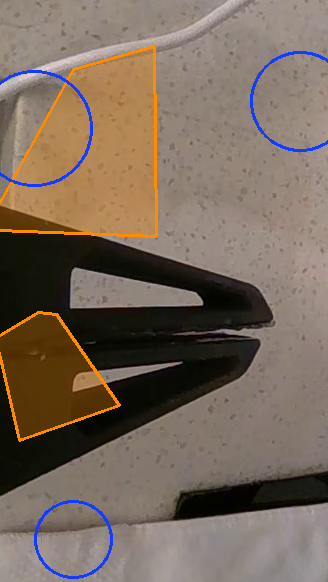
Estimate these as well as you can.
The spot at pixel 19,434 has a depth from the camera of 0.08 m.
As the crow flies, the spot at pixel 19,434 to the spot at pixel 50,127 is 0.23 m.
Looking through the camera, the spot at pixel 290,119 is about 0.34 m away.
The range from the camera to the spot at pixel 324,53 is 0.35 m.
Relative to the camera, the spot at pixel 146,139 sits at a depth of 0.30 m.
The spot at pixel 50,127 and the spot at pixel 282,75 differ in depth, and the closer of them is the spot at pixel 50,127.
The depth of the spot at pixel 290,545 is 0.37 m.
